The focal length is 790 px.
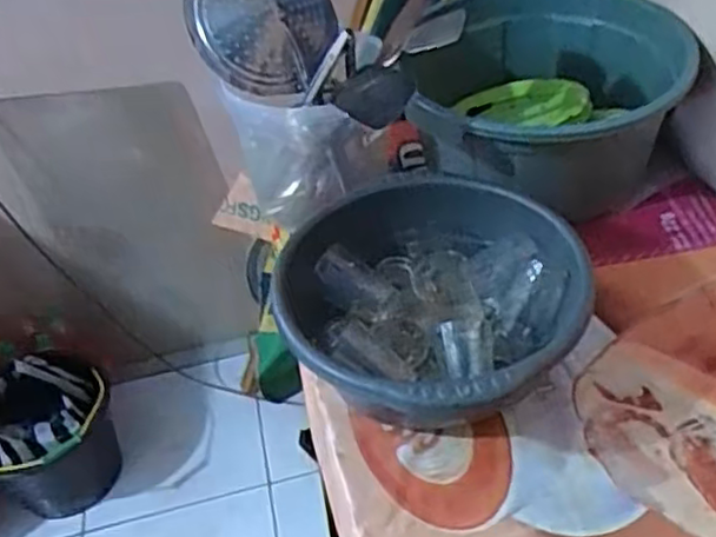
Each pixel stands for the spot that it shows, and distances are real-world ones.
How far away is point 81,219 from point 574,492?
4.483ft

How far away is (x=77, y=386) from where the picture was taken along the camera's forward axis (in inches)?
67.13

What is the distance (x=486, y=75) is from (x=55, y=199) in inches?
39.55

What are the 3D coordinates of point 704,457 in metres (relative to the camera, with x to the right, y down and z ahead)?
(0.375, 0.205, 0.845)

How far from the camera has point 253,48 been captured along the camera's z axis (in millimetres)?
1135

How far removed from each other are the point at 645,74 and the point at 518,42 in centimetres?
22.2

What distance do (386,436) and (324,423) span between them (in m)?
0.081

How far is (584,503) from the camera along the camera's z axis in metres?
0.830

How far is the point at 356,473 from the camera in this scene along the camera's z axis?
2.936 feet

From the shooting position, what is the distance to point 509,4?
4.251ft

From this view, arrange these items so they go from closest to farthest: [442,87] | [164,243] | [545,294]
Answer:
[545,294], [442,87], [164,243]

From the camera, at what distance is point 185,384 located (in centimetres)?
199.4

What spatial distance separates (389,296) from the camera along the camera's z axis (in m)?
0.936

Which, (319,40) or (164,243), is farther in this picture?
(164,243)

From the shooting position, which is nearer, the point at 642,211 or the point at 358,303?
the point at 358,303

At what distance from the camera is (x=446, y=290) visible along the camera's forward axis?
0.937 metres

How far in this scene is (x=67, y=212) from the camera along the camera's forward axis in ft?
6.021

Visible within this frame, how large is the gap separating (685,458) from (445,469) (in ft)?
0.856

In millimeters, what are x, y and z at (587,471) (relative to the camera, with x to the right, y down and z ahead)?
(250, 221, 858)

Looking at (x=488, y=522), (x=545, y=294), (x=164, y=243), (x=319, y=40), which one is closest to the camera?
(x=488, y=522)

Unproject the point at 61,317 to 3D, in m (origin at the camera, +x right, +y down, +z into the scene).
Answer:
(-0.703, 0.116, 1.931)

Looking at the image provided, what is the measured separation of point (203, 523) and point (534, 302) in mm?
1145

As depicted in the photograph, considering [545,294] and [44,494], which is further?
[44,494]
